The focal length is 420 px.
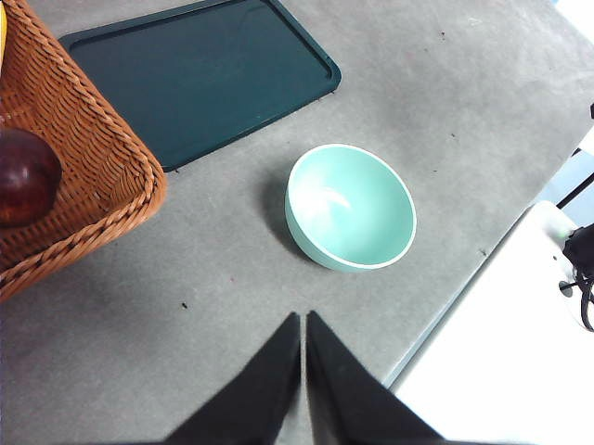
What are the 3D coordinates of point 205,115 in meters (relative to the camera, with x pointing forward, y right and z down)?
(0.411, -0.096, -0.105)

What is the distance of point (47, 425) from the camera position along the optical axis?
0.266m

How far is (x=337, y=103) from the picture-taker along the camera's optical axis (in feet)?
1.606

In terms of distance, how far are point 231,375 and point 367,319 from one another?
0.130m

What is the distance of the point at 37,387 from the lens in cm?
27.3

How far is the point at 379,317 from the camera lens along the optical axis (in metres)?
0.385

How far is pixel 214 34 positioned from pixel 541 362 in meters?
0.484

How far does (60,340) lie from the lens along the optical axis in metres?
0.289

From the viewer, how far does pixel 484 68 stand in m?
0.633

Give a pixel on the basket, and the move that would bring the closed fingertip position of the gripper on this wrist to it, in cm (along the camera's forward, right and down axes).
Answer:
[94,158], offset (20.1, -16.1, -7.9)

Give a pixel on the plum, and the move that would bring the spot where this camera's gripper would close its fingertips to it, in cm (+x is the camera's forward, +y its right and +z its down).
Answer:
(23, 179), offset (14.3, -17.7, -5.7)

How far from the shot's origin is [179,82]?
0.418m

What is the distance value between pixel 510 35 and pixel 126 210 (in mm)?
701

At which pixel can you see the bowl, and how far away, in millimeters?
(350, 207), 427 millimeters

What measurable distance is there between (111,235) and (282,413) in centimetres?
22.4

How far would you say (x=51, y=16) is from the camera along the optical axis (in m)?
0.402

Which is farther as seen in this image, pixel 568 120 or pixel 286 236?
pixel 568 120

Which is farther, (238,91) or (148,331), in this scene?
(238,91)

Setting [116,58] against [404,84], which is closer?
[116,58]

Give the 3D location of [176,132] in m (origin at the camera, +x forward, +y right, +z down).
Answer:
(0.391, -0.118, -0.084)
